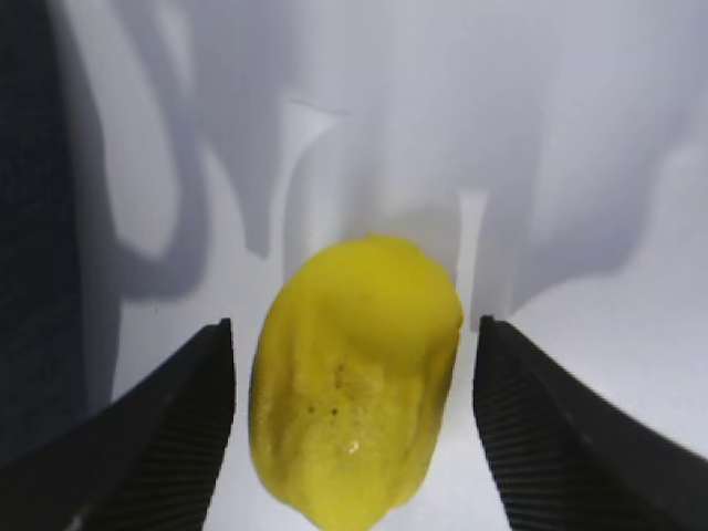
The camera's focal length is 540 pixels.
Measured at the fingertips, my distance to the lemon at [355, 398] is 21 millimeters.
